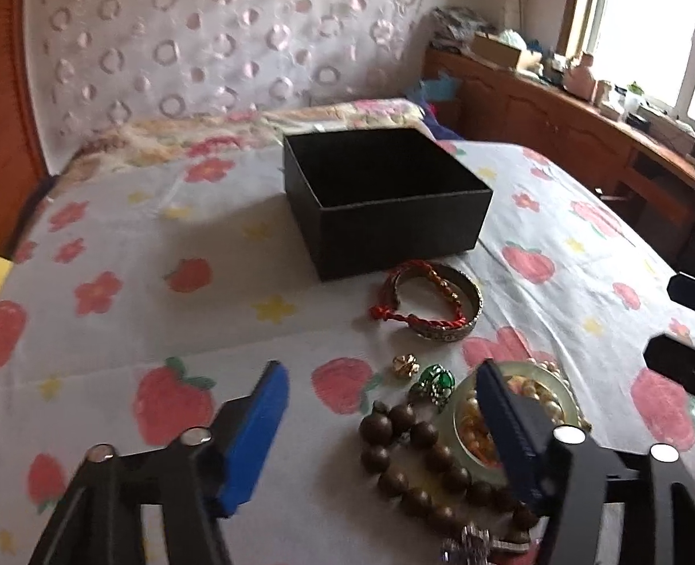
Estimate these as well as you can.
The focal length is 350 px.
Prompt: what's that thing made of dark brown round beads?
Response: it looks like a beaded bracelet.

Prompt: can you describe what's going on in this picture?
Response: a gripper is reaching over a bed where some jewelry and an empty box are laid out. there's a wooden counter with clutter along the right side, and daylight is coming in through a window.

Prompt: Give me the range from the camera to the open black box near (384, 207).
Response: about 20.5cm

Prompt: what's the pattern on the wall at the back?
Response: rings or circles on a pale background

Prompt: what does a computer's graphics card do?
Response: it handles the work of drawing images and video for the screen.

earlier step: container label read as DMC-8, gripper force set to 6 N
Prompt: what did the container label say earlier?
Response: DMC-8

